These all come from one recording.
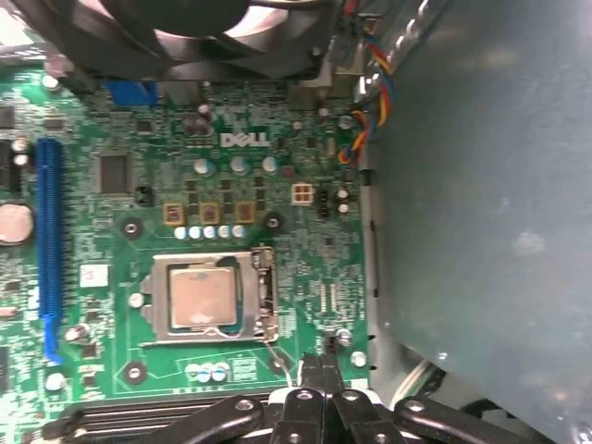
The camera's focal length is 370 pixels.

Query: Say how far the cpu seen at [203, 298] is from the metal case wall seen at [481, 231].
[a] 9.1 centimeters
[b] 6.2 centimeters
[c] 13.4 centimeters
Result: [c] 13.4 centimeters
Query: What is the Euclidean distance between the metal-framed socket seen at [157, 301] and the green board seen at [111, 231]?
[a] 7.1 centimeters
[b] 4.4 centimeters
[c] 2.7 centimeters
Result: [b] 4.4 centimeters
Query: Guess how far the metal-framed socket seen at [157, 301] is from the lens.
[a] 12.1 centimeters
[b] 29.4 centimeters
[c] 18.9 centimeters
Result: [c] 18.9 centimeters
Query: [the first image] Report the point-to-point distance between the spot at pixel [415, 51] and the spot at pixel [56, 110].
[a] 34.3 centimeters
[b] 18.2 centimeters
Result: [b] 18.2 centimeters
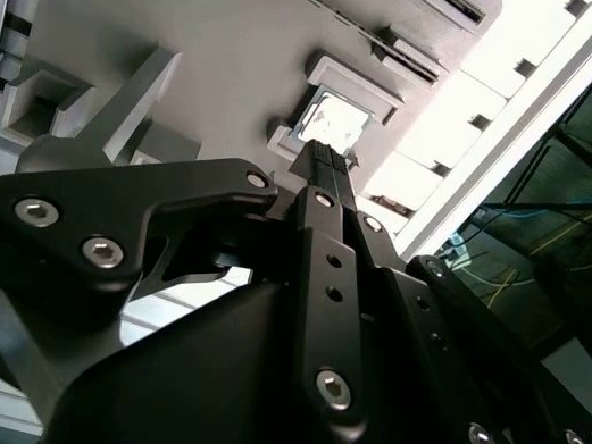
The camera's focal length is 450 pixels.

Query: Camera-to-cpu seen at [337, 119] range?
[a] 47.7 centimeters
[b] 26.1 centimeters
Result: [b] 26.1 centimeters
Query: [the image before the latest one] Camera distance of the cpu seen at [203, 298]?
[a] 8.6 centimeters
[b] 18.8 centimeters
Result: [b] 18.8 centimeters
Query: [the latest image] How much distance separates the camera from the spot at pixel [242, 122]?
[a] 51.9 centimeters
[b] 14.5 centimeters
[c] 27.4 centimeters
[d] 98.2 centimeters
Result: [c] 27.4 centimeters
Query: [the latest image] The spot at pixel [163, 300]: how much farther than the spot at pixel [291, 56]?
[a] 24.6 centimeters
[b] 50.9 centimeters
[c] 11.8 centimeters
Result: [c] 11.8 centimeters
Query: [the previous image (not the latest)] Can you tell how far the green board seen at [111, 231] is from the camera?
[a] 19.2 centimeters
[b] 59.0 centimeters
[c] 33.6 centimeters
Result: [a] 19.2 centimeters
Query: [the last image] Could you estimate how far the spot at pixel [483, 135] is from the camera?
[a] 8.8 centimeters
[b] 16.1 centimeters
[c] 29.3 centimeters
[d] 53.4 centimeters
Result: [c] 29.3 centimeters
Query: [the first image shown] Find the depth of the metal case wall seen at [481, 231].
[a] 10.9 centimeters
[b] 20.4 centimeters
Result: [a] 10.9 centimeters
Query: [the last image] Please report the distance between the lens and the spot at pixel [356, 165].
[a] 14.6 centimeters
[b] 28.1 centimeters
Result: [b] 28.1 centimeters
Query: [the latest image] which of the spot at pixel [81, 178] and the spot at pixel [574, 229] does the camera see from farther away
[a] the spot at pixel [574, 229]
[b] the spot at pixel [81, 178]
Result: [a] the spot at pixel [574, 229]
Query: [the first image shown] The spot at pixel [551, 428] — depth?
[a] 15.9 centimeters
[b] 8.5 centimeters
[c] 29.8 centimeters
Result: [b] 8.5 centimeters
